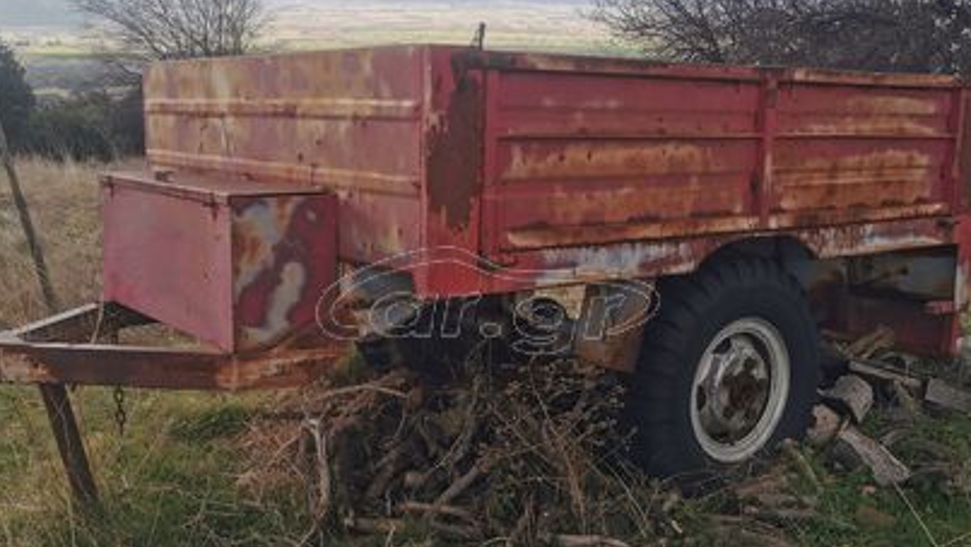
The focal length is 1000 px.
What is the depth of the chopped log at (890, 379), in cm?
488.7
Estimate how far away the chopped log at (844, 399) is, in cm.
459.8
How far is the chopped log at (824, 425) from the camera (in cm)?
435.9
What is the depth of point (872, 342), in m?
5.17
